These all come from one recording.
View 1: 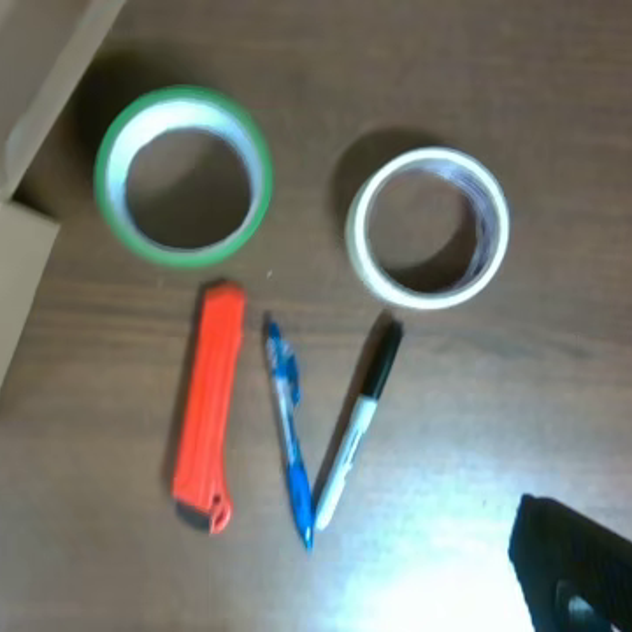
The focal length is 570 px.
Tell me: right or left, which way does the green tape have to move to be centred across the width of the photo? right
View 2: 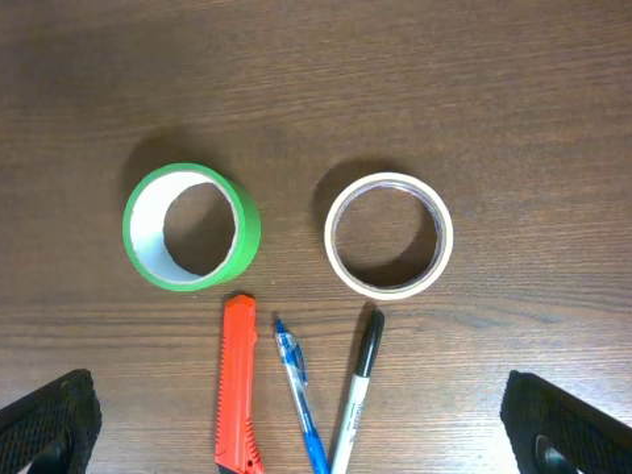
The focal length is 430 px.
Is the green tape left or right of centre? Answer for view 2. left
